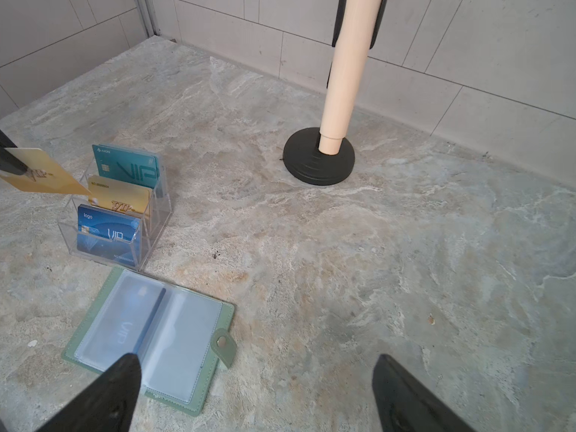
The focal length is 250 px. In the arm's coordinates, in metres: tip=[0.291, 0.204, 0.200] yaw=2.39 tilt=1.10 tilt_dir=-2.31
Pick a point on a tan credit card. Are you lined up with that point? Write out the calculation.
Tan credit card: at (37, 175)
Where the gripper would land if lowered straight down: (251, 402)
Offset right in the image ≈ -0.179 m
Offset up in the image ≈ 0.145 m
Image right, in the arm's axes = (cos(yaw), sin(yaw)) = (cos(2.39), sin(2.39)) = (-0.731, 0.683)
Image up, in the arm's axes = (-sin(yaw), cos(yaw)) = (-0.683, -0.731)
Move = offset right × image right + offset up × image up = -0.179 × (-0.731, 0.683) + 0.145 × (-0.683, -0.731) = (0.032, -0.228) m
New position = tip + move = (0.291, 0.204) + (0.032, -0.228) = (0.323, -0.024) m
Distance to move = √(0.032² + (-0.228)²) = 0.230 m
Lined up (within 0.02 m)? 0.230 ≥ 0.02, so no
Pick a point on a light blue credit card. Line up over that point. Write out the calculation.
Light blue credit card: at (122, 325)
Where the gripper would land if lowered straight down: (251, 402)
Offset right in the image ≈ -0.141 m
Offset up in the image ≈ 0.067 m
Image right, in the arm's axes = (cos(yaw), sin(yaw)) = (cos(2.39), sin(2.39)) = (-0.731, 0.683)
Image up, in the arm's axes = (-sin(yaw), cos(yaw)) = (-0.683, -0.731)
Move = offset right × image right + offset up × image up = -0.141 × (-0.731, 0.683) + 0.067 × (-0.683, -0.731) = (0.057, -0.145) m
New position = tip + move = (0.291, 0.204) + (0.057, -0.145) = (0.348, 0.059) m
Distance to move = √(0.057² + (-0.145)²) = 0.156 m
Lined up to begin with (within 0.02 m)? 0.156 ≥ 0.02, so no
